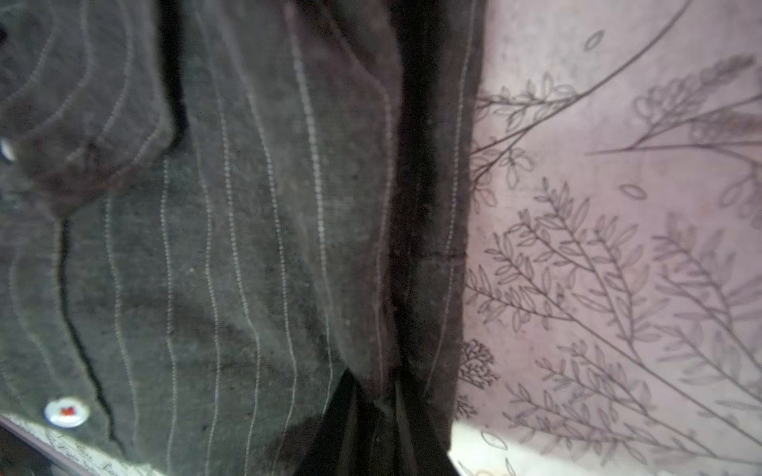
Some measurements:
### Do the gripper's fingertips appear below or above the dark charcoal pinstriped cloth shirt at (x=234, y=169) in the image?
below

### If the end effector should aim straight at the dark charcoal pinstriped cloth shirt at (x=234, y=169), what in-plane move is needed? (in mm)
38 millimeters left, then 69 millimeters up

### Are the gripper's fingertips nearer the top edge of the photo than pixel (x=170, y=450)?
yes

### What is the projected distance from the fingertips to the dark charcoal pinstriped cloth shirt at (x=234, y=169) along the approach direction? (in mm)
about 11 millimeters

